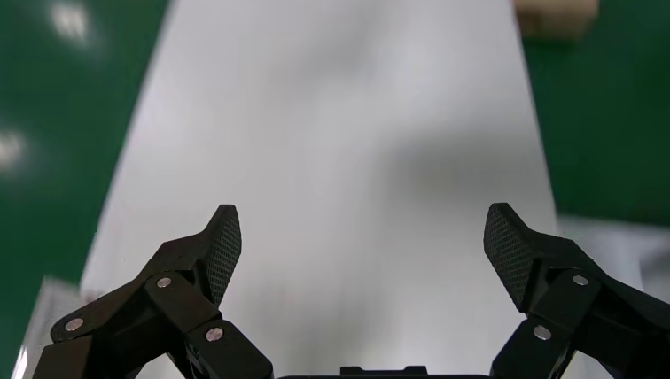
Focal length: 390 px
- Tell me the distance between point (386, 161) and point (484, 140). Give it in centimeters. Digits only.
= 10.6
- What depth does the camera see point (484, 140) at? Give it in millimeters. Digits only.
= 414
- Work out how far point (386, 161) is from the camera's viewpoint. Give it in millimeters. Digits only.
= 418
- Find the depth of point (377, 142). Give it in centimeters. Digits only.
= 42.4
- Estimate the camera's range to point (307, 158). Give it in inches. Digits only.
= 16.6
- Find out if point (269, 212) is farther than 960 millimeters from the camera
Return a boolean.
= false
